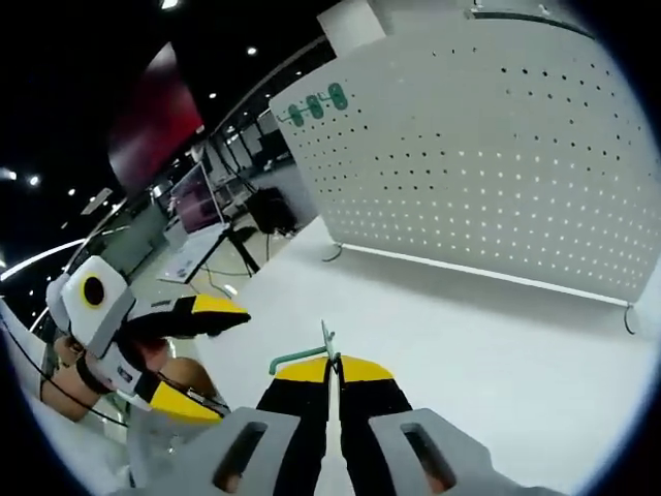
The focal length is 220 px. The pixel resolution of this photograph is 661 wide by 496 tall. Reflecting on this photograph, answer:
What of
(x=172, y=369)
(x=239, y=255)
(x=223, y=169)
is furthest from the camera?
(x=223, y=169)

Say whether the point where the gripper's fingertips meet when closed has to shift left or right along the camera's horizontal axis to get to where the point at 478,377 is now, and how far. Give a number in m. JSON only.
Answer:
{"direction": "right", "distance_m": 0.168}

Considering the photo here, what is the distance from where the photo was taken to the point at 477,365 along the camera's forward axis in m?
0.208

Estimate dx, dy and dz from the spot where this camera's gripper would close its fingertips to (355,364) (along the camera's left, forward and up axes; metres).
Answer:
(0.001, -0.031, 0.003)

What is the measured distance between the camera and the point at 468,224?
27.5cm

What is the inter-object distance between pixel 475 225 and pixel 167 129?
29.91 inches

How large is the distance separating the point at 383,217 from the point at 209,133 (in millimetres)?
6351

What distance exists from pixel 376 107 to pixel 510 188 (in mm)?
205

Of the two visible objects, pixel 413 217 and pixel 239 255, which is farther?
pixel 239 255

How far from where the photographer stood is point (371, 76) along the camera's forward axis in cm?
21.0

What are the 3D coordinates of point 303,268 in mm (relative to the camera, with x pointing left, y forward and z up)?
(75, 527, -31)

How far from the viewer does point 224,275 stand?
2426 mm

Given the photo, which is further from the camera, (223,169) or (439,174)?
(223,169)

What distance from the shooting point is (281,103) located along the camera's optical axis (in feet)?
1.071

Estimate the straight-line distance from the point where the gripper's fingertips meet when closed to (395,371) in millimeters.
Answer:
176

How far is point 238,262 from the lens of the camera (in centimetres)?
253.9

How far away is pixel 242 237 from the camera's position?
10.389 feet

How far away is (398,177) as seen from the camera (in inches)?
11.99

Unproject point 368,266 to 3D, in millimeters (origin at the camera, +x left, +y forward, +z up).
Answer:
(-70, 443, -22)

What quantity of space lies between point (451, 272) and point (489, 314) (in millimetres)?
109

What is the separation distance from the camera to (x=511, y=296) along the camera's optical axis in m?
0.252

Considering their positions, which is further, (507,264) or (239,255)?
(239,255)

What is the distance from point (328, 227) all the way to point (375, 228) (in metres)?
0.135

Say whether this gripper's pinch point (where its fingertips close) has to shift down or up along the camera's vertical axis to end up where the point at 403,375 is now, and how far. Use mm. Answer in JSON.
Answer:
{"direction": "down", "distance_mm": 102}

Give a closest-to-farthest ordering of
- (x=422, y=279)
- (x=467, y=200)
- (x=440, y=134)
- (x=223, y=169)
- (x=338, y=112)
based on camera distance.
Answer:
(x=440, y=134) < (x=467, y=200) < (x=338, y=112) < (x=422, y=279) < (x=223, y=169)

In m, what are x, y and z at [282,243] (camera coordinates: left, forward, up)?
(0.603, 2.511, 0.139)

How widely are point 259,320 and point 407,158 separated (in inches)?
16.23
